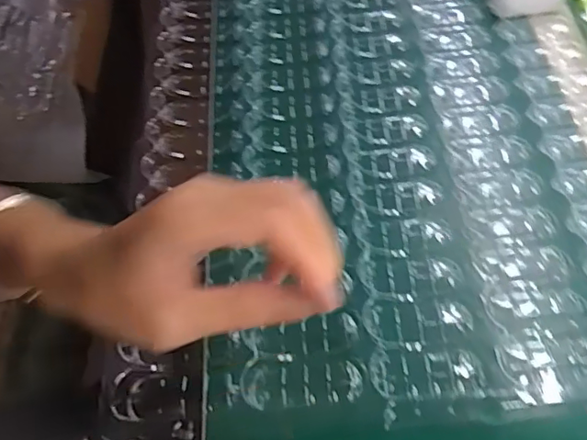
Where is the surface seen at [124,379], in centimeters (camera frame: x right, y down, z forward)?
(-9.9, 9.1, 33.2)

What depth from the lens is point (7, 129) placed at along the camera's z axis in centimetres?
87.2

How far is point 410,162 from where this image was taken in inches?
15.83

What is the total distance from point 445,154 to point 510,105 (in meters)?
0.075

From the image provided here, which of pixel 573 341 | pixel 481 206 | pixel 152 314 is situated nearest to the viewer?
pixel 152 314

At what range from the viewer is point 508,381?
0.310 metres

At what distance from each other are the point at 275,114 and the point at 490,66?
19.3cm

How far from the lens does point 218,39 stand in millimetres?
470

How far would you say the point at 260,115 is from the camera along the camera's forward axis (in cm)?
42.2

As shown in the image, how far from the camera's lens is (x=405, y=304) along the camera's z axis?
1.150ft

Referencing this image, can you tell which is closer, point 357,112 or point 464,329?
point 464,329

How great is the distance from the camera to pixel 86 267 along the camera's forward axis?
0.807 feet

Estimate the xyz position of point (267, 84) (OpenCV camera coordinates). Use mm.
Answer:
(-22, -119, 441)

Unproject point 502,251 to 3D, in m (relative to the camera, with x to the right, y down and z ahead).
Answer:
(0.148, 0.020, 0.364)

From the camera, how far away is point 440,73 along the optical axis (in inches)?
16.94

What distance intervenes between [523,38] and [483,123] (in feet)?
0.333

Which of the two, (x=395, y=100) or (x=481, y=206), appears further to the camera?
(x=395, y=100)

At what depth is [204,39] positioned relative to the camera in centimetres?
46.8

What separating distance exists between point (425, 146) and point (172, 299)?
25.4cm

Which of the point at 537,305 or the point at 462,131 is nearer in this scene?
the point at 537,305

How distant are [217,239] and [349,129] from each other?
0.700 feet

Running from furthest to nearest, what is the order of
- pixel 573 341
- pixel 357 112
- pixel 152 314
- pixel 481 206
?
1. pixel 357 112
2. pixel 481 206
3. pixel 573 341
4. pixel 152 314

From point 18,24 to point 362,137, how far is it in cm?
66.2
